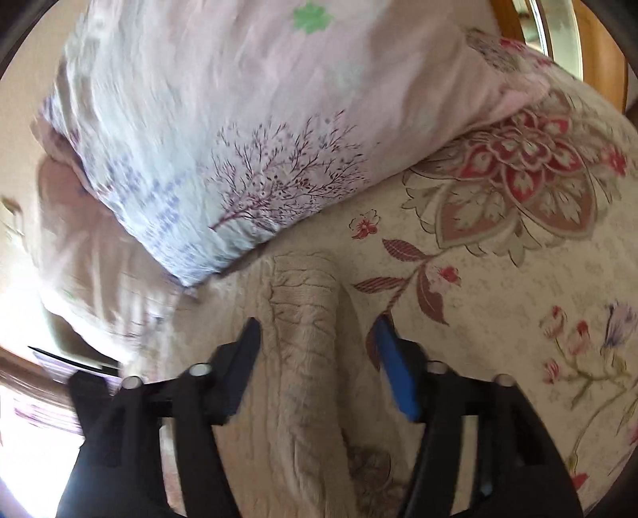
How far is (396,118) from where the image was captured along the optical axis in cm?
12.5

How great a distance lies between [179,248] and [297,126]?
0.172 metres

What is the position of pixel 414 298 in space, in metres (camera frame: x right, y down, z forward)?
(0.059, 0.025, 0.142)

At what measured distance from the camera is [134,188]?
0.178 meters

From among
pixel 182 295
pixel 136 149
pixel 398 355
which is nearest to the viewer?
pixel 398 355

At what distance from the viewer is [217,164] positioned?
152 mm

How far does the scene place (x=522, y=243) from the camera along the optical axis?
0.108 metres

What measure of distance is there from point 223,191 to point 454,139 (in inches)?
6.99

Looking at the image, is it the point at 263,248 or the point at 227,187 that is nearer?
the point at 227,187

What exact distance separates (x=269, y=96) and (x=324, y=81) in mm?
33

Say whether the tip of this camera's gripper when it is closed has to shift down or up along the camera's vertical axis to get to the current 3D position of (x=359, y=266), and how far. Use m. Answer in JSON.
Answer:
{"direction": "up", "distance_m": 0.031}

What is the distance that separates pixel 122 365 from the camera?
1.924 feet

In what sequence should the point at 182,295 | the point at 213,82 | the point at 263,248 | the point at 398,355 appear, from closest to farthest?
the point at 398,355
the point at 213,82
the point at 263,248
the point at 182,295

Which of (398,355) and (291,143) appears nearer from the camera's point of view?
(398,355)

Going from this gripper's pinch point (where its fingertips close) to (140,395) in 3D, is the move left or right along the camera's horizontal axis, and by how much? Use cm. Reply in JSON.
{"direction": "left", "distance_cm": 6.0}

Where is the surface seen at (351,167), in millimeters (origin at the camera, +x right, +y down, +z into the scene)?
(21, -59, 152)

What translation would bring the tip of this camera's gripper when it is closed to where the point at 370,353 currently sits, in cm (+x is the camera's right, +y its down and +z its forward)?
(3.2, 2.4, 1.8)

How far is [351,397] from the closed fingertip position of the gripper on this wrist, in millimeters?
60

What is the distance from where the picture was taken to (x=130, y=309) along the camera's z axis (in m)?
0.313

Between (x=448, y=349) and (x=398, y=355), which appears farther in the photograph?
(x=448, y=349)

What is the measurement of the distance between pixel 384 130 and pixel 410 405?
0.463 ft

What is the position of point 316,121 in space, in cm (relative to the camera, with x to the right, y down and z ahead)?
(-0.1, -8.0, 12.8)

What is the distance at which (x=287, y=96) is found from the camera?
0.118m

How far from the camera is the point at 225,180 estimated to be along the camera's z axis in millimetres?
161

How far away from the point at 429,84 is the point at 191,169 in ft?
0.568

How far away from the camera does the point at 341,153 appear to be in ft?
0.465

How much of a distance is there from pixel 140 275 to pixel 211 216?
0.206 metres
